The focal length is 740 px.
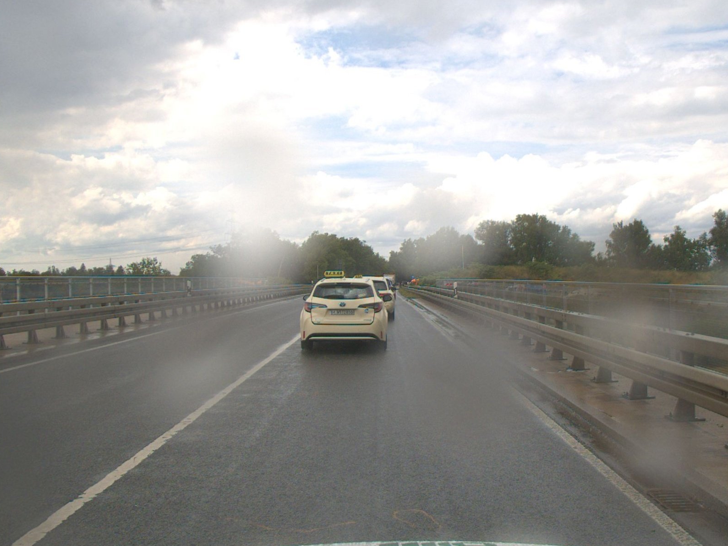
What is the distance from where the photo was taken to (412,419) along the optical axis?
7998 mm

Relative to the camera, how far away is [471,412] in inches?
332

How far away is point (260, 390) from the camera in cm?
979

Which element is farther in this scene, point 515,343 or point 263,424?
point 515,343

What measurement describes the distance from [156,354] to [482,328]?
9.07 metres

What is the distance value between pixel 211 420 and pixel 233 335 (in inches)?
446

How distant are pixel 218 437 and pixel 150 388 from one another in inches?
132

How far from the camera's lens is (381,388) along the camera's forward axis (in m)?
9.91

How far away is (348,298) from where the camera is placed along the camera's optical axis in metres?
14.3

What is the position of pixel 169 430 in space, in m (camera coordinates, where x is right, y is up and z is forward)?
(-1.88, -1.46, 7.29)

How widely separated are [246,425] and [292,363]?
5.56m

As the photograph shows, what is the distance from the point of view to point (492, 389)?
9.80m

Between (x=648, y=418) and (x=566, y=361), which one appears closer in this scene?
(x=648, y=418)

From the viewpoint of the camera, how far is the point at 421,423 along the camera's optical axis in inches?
298

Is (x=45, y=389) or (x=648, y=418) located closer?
(x=648, y=418)

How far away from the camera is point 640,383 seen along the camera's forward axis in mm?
8518

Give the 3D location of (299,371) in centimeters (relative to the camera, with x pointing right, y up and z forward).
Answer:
(-101, -147, 1169)

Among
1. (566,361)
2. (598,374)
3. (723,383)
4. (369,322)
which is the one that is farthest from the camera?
(369,322)

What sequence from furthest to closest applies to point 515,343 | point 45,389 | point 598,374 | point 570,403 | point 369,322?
point 515,343 > point 369,322 > point 598,374 > point 45,389 > point 570,403

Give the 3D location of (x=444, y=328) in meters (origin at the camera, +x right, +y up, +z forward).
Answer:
(2.34, -1.55, 21.56)

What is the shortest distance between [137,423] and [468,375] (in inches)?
209

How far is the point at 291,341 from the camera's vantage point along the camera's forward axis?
56.4ft

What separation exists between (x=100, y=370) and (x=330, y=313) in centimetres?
418
